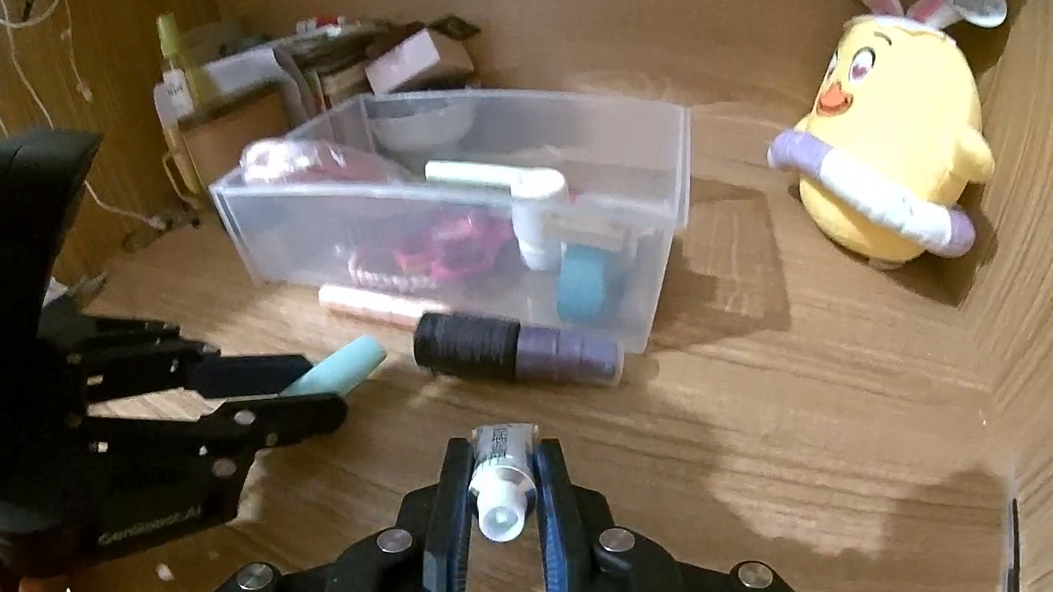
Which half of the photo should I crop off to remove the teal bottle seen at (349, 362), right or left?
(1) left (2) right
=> 1
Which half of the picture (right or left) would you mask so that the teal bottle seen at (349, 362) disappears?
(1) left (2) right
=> 1
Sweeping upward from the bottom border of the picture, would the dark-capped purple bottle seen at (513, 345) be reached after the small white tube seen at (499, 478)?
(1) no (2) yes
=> 2
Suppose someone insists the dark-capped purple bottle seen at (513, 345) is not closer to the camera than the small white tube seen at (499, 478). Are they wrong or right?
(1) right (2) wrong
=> 1
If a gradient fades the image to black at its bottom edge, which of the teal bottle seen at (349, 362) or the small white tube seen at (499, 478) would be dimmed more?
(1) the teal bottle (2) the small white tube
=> 2
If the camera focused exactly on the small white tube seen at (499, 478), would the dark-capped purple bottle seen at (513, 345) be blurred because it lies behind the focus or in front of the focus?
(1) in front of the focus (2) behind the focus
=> 2
